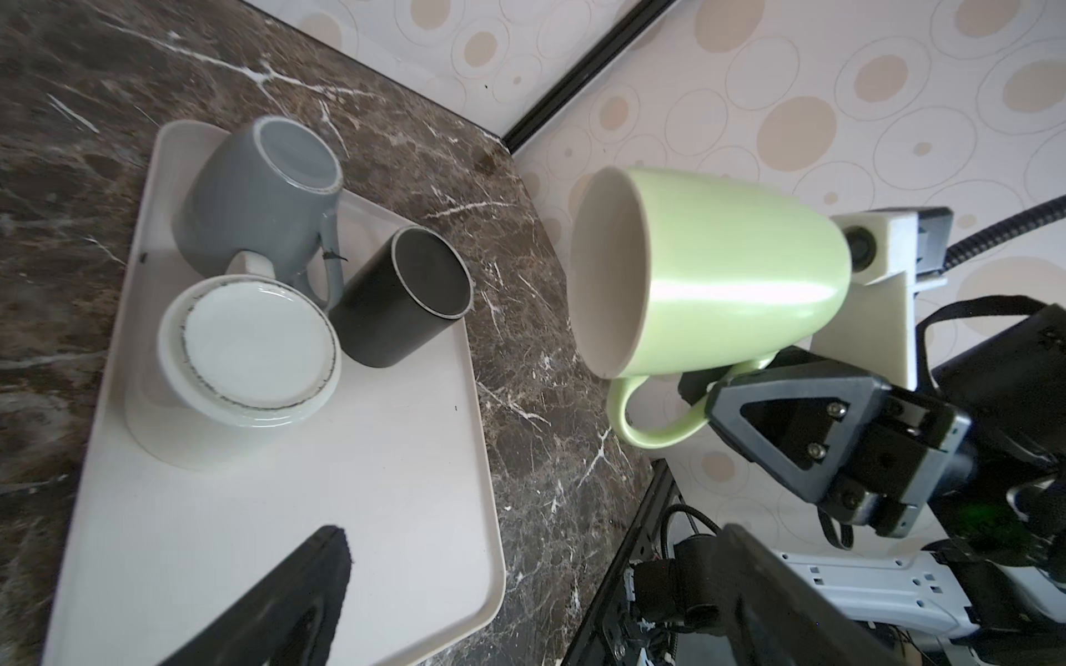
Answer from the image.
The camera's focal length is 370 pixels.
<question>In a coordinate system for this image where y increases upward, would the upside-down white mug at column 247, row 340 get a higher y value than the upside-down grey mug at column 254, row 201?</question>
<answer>no</answer>
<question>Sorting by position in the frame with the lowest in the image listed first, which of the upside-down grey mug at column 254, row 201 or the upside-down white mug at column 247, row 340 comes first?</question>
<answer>the upside-down white mug</answer>
